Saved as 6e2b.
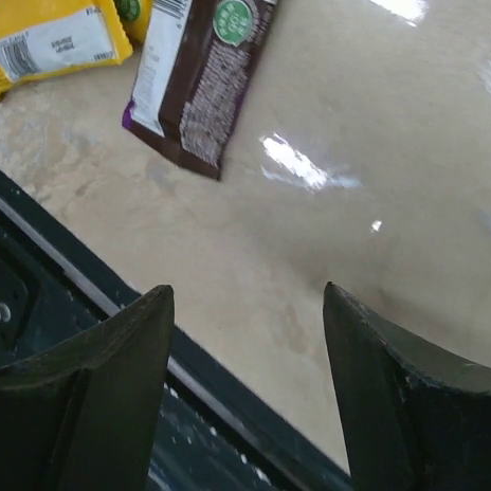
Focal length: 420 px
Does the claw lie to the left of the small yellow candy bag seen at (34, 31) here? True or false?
False
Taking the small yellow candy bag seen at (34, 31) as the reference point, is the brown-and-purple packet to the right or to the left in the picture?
right
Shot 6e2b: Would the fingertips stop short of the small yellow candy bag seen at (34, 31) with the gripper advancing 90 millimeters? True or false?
True
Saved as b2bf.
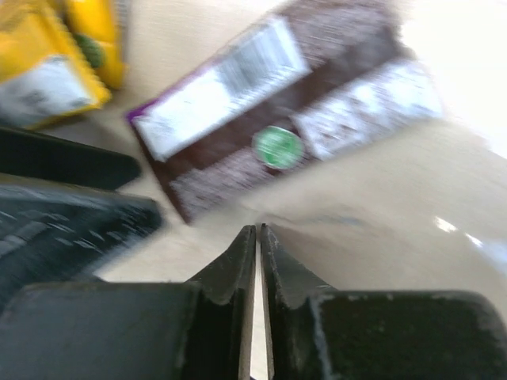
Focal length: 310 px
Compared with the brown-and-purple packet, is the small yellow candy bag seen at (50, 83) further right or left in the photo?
left
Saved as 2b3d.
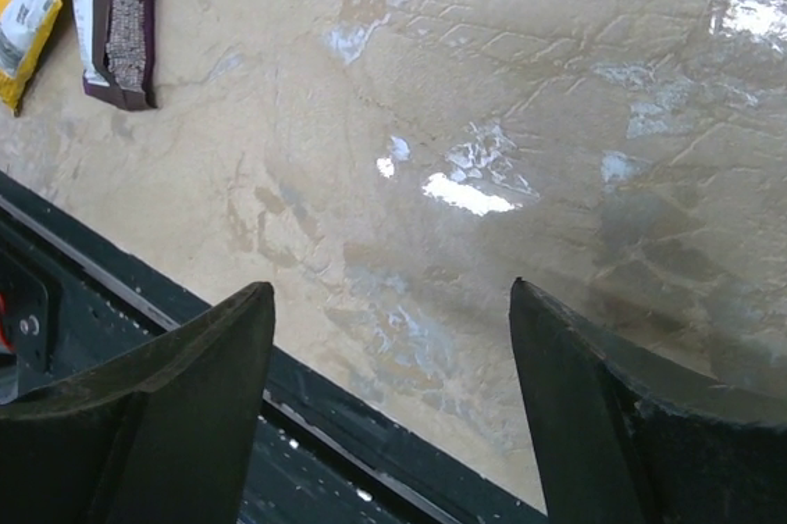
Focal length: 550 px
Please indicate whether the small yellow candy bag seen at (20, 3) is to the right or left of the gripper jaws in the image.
left
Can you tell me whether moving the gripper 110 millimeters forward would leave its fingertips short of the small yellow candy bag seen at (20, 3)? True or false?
True
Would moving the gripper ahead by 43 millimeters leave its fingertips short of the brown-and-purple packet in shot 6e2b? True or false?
True
